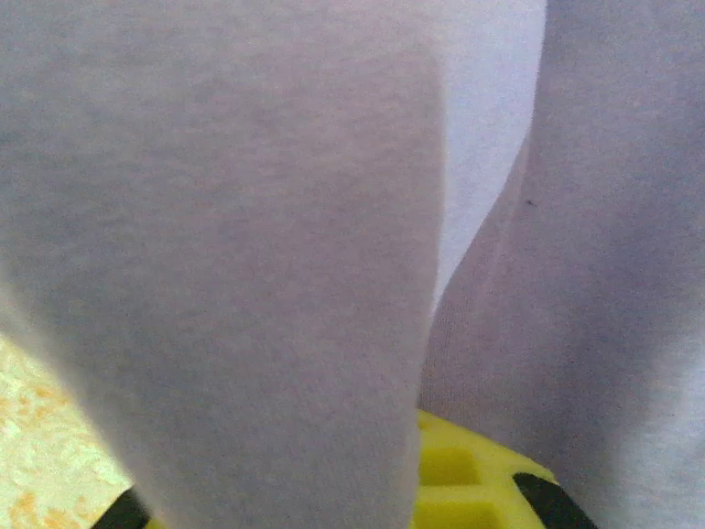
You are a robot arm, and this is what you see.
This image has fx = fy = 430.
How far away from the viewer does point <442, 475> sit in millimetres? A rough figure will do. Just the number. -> 71
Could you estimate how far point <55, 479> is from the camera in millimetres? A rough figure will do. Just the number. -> 206
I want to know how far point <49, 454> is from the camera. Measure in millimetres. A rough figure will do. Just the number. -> 202
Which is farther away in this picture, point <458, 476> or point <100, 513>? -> point <100, 513>
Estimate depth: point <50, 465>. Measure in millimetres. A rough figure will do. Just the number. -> 203
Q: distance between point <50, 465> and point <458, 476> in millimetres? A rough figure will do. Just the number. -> 215
